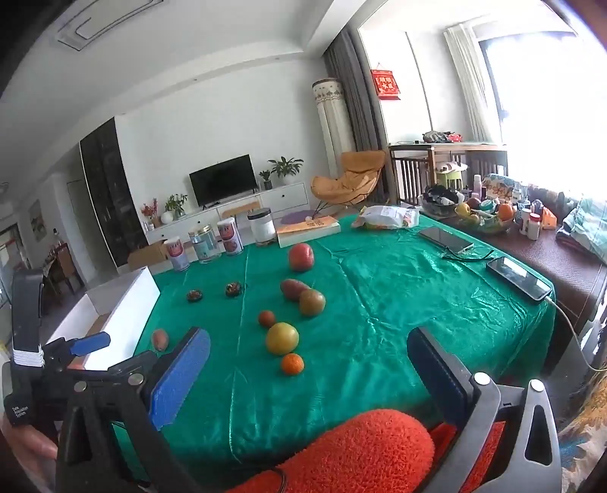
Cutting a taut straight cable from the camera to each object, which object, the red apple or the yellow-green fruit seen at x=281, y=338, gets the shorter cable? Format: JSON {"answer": "the yellow-green fruit"}
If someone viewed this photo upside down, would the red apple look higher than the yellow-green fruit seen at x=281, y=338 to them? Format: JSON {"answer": "no"}
